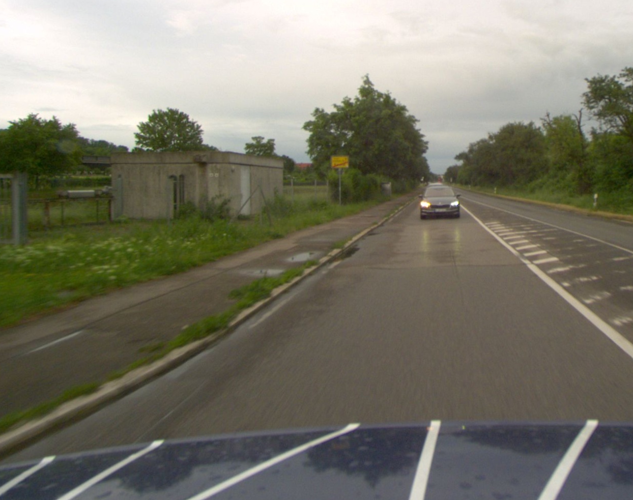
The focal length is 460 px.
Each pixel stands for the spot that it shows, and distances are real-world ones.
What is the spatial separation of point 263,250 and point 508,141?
47.1 m

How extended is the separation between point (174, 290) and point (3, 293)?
77.2 inches

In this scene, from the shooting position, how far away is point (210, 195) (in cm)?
2316

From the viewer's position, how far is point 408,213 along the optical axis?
82.3 feet

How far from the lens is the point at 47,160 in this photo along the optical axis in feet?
236

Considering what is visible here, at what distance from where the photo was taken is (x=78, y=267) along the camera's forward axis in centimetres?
1020

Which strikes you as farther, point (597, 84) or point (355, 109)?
point (355, 109)

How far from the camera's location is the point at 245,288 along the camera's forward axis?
8.18 metres

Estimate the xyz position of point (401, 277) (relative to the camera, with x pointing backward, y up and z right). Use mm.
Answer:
(-8557, -510, 1639)

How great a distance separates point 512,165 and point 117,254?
58.8 metres

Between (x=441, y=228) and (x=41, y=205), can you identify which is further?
(x=41, y=205)

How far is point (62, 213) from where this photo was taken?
2049 centimetres

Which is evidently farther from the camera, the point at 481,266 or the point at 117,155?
the point at 117,155

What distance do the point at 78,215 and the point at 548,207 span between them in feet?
73.2

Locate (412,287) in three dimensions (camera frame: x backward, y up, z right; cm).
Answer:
(-767, -63, 164)

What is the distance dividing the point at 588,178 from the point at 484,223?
20.4 m

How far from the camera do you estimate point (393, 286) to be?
7.80 metres

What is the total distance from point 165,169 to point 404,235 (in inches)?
518

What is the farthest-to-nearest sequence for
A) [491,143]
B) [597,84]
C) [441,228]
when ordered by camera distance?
1. [491,143]
2. [597,84]
3. [441,228]

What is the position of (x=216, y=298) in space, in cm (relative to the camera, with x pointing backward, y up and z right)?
(-750, -67, -131)

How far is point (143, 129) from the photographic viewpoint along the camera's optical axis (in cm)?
8706

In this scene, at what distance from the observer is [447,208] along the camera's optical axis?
20595mm

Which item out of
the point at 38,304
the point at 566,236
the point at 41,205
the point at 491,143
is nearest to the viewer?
the point at 38,304
